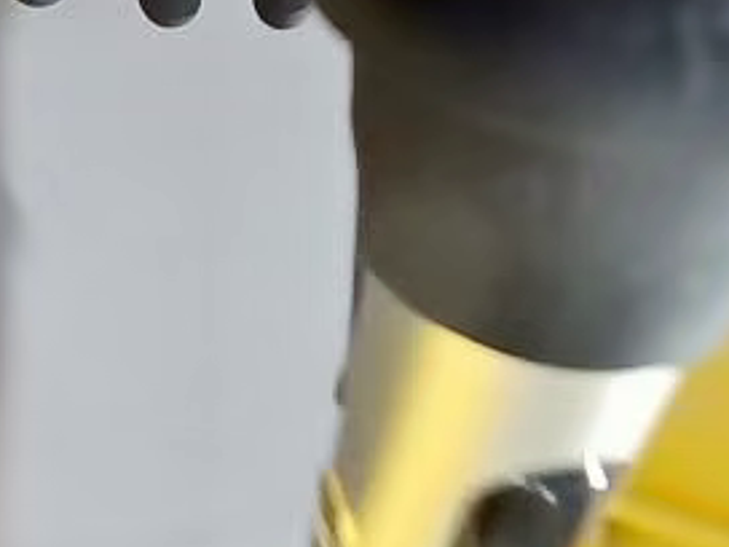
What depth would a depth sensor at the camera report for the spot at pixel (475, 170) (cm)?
The distance between the lens and the spot at pixel (475, 170) is 6.6cm.
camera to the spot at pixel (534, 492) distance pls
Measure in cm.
The distance between the lens and the spot at pixel (534, 492) is 8.0cm.
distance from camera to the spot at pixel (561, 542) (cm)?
The camera depth at the spot at pixel (561, 542) is 8.5cm.
